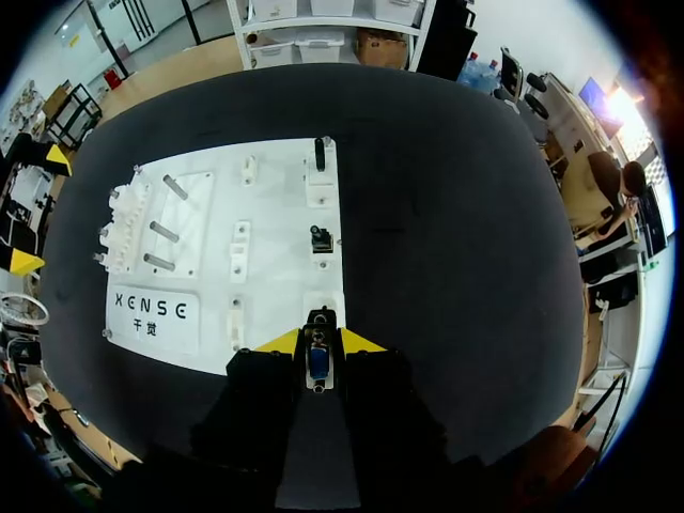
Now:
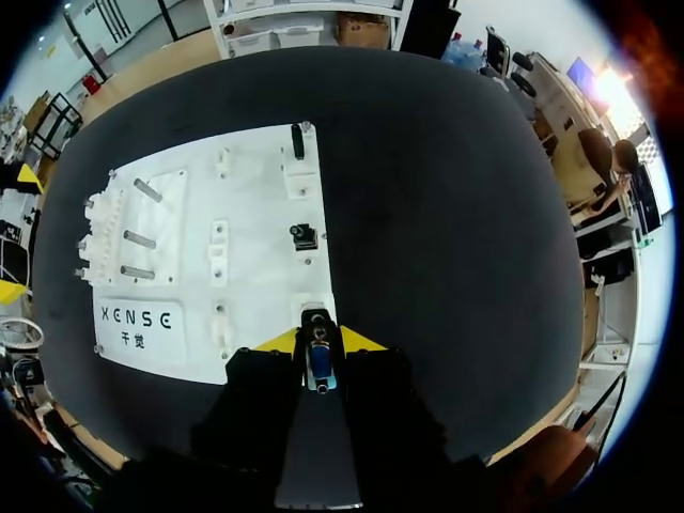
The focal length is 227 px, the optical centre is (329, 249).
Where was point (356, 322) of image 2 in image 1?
[363, 323]
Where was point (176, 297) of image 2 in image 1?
[194, 289]
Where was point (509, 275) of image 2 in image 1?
[510, 288]
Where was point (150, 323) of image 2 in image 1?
[164, 312]
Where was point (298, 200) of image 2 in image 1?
[317, 208]
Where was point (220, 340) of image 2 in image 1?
[234, 332]
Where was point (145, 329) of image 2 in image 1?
[159, 318]
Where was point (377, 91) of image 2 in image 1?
[393, 110]
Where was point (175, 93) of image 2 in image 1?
[202, 99]
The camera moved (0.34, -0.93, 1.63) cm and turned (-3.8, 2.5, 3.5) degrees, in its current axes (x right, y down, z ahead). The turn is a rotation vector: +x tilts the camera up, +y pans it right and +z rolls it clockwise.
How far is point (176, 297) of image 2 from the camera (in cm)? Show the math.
Same point in image 1: (194, 289)
Lens distortion: too large to triangulate
Estimated depth ≈ 17.0 cm
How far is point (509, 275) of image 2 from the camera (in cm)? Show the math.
Same point in image 1: (510, 288)
Lens distortion: too large to triangulate
Estimated depth ≈ 19.3 cm
